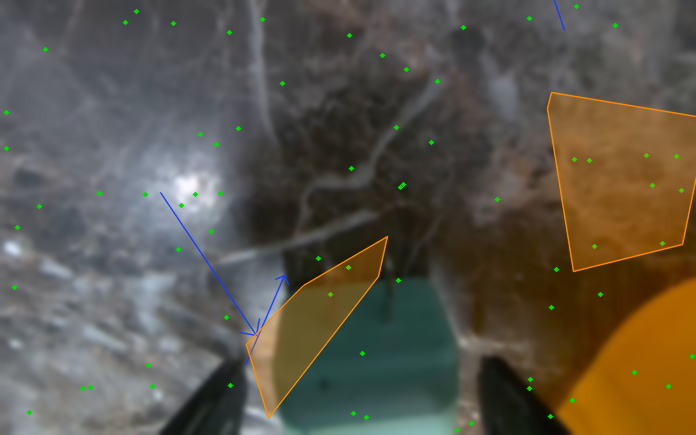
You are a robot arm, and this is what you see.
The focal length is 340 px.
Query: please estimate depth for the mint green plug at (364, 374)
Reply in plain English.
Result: 74 millimeters from the camera.
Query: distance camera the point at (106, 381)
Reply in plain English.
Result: Depth: 106 millimeters.
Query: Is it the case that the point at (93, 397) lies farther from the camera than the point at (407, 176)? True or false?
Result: true
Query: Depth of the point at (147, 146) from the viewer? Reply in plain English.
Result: Its depth is about 76 millimeters.
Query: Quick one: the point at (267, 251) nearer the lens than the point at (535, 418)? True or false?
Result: false
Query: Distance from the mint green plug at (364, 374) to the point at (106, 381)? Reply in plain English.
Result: Straight line: 81 millimeters.
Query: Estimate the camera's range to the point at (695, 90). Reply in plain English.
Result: 75 millimeters, roughly.
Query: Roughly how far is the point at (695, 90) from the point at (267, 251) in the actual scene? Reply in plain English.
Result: My estimate is 111 millimeters.
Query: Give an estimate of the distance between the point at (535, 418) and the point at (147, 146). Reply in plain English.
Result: That's roughly 95 millimeters.
